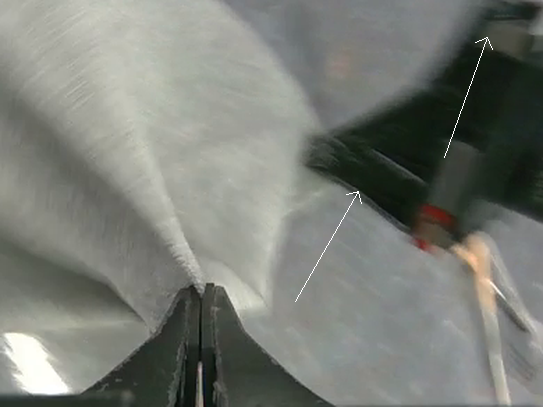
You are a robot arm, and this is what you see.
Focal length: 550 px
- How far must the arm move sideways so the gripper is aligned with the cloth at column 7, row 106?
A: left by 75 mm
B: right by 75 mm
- A
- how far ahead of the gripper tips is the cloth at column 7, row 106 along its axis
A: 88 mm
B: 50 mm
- A
